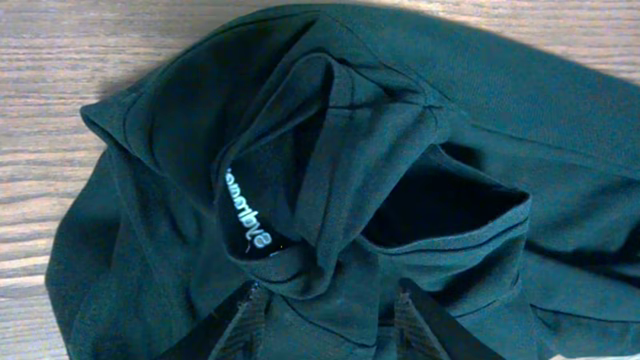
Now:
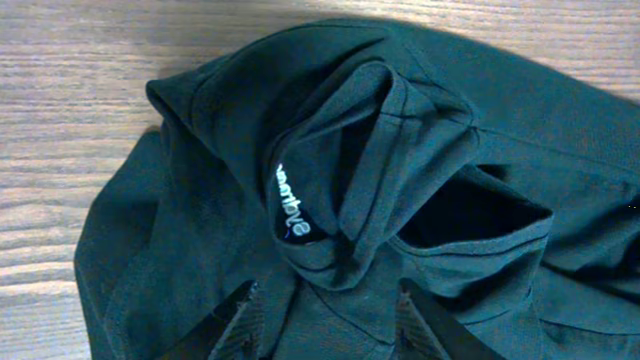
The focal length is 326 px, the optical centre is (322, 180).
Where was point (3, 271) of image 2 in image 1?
[20, 262]
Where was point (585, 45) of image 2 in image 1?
[605, 32]
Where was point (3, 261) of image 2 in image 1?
[19, 253]
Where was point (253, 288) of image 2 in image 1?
on the gripper
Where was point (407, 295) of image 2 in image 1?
on the gripper
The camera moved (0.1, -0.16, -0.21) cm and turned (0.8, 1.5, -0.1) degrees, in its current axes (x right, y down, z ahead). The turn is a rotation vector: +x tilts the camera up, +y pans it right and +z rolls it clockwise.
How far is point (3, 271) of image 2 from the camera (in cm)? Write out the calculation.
Match in image 1: (20, 262)
Lens distortion: small
With the camera's turn undone = (20, 262) rotated by (-0.8, -1.5, 0.1) degrees = (2, 268)
Parallax in y = 268 - 271 = -3 px, too small to triangulate
Depth by eye ≈ 17.6 cm
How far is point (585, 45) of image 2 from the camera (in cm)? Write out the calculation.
Match in image 1: (605, 32)
Lens distortion: small
With the camera's turn undone = (605, 32) rotated by (-0.8, -1.5, 0.1) degrees = (589, 41)
Parallax in x = 589 - 585 = 4 px, too small to triangulate
Depth by eye ≈ 25.1 cm
